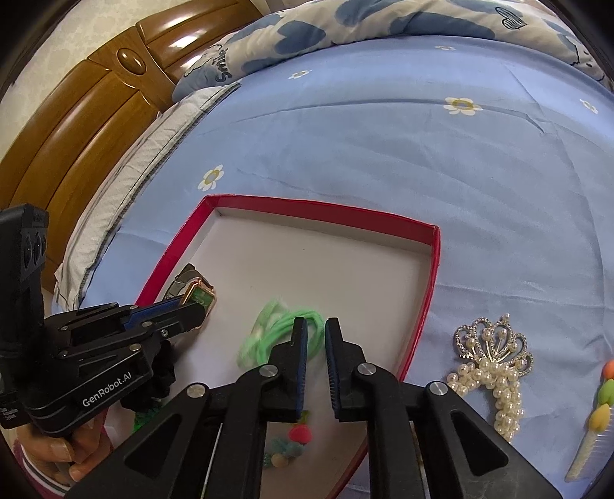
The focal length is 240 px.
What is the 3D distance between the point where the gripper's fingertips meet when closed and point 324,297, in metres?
0.023

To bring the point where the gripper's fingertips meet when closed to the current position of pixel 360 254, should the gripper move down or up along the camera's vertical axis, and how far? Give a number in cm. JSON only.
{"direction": "up", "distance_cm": 4.2}

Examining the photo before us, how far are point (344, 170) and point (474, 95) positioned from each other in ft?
0.692

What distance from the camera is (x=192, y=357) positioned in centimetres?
15.6

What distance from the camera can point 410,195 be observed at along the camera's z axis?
156 mm

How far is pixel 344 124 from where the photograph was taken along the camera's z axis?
226 mm

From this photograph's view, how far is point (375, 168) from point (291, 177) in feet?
0.261

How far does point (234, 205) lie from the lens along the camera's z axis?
0.209 metres

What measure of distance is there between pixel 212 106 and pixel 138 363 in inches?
25.33

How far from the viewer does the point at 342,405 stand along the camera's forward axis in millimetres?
66

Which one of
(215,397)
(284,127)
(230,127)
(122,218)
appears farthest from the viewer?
(122,218)

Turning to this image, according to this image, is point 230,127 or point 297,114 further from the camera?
point 230,127

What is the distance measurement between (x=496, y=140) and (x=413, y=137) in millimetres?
84

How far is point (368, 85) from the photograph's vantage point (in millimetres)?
257

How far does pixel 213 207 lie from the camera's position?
0.732 ft

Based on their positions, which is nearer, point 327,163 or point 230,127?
point 327,163

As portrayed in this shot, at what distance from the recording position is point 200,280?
16.7 centimetres

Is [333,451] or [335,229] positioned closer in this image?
[333,451]

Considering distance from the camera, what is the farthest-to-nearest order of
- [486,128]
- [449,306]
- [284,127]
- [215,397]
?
[284,127] > [486,128] > [449,306] > [215,397]

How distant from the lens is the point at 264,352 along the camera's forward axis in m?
0.125

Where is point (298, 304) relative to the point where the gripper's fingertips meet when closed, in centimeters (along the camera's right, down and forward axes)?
(-1.0, -1.1, 1.9)

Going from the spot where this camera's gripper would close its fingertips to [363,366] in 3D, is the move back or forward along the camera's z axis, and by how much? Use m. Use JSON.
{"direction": "back", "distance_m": 0.051}

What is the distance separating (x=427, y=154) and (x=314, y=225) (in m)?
0.115

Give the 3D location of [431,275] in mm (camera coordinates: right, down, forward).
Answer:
(57, 6, 103)

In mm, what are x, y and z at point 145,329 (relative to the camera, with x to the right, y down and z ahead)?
(-100, 39, 112)

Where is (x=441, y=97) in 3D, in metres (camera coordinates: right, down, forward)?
(0.152, -0.197, 0.197)

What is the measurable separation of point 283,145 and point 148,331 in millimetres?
232
